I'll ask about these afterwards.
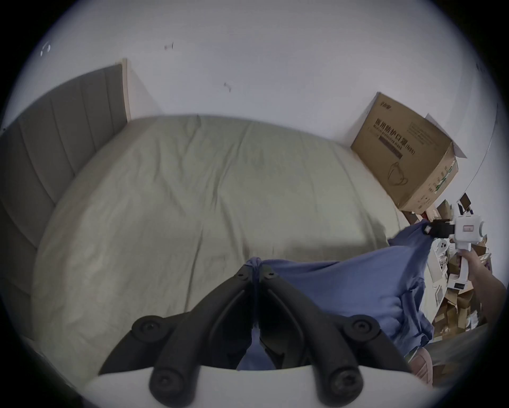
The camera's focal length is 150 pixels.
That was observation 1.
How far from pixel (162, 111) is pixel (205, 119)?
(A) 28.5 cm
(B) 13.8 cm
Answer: (A) 28.5 cm
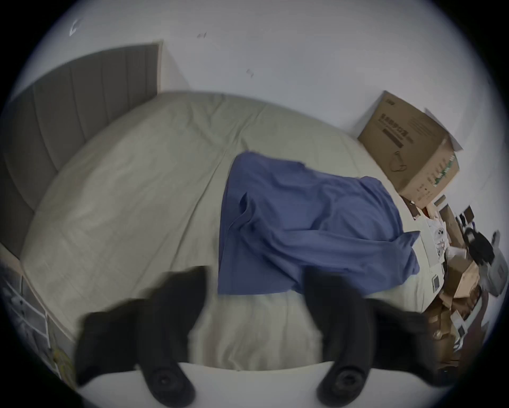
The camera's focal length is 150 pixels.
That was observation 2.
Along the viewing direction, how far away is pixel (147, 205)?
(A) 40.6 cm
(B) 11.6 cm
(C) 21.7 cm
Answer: (C) 21.7 cm
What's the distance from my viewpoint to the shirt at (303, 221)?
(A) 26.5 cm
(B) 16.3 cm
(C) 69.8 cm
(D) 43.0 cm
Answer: (A) 26.5 cm
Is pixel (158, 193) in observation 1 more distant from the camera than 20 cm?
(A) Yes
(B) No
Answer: (A) Yes
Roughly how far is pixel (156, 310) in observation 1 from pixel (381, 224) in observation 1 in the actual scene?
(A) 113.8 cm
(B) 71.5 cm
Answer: (B) 71.5 cm
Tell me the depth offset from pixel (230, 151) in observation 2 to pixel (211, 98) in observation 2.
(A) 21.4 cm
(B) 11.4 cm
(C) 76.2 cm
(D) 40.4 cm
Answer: (A) 21.4 cm
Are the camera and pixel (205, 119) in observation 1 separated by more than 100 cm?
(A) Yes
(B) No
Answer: (B) No
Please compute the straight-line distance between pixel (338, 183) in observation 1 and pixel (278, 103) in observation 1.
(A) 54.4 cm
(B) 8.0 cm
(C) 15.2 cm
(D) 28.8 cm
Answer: (A) 54.4 cm
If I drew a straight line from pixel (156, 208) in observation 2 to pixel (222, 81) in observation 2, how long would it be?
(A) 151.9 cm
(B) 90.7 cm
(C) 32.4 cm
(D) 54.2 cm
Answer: (B) 90.7 cm
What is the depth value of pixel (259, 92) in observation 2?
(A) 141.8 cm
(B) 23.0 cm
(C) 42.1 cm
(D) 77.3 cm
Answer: (D) 77.3 cm
